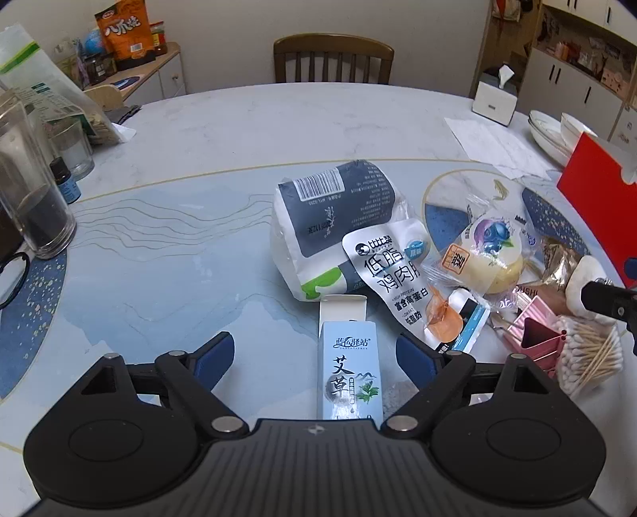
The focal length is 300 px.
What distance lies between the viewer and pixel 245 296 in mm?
211

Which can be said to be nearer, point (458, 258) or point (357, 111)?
point (458, 258)

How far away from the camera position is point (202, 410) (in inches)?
2.53

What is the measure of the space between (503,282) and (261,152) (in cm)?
29.0

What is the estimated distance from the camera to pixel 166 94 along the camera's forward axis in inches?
28.87

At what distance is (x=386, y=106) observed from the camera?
1.480 feet

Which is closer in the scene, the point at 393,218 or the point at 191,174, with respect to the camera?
the point at 393,218

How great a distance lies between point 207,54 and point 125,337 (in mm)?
1134

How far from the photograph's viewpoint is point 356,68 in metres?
0.99

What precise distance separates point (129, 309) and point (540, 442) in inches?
9.78

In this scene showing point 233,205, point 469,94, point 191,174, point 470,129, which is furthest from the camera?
point 469,94

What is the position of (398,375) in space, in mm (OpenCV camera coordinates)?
(53, 71, 177)

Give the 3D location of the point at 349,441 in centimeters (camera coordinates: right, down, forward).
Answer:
(0.7, 3.7, 5.4)

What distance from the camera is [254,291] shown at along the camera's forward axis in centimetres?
21.5

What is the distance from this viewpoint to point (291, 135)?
1.193ft

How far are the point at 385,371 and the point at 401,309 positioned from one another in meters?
0.04

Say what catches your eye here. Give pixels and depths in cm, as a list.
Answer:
- chicken sausage pouch [392,275]: 19.5 cm
- pale mugwort box [349,370]: 14.5 cm
- tissue pack [331,223]: 18.8 cm
- marble-patterned table [199,131]: 37.4 cm

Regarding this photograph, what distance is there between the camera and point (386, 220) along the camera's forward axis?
0.733 feet
